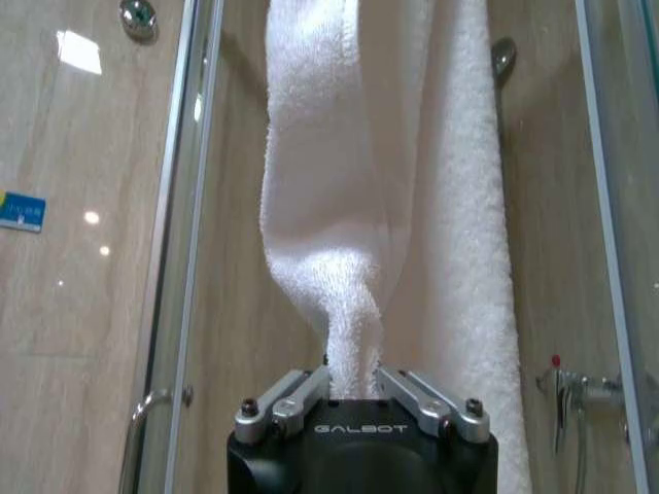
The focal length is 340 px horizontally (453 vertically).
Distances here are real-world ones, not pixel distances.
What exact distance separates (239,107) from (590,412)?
3.537 feet

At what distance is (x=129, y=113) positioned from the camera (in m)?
0.89

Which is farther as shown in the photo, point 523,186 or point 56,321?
point 523,186

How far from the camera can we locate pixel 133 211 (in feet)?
2.86

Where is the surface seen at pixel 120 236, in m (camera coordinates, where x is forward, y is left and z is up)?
(0.849, 0.544, 0.028)

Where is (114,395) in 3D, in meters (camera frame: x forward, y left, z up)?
(0.790, 0.523, -0.259)

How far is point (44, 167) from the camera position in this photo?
80.1cm

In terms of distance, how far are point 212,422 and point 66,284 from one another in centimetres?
42.9

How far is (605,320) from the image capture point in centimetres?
70.3

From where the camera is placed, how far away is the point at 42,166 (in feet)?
2.62

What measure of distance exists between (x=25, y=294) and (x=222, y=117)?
0.58m

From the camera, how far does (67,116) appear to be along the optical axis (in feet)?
2.72

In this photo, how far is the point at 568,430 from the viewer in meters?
0.74

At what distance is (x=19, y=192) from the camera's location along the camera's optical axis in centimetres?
77.1

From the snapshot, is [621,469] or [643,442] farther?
[621,469]

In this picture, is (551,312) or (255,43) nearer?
(551,312)

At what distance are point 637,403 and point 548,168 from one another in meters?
0.64

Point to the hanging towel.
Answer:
(340, 206)
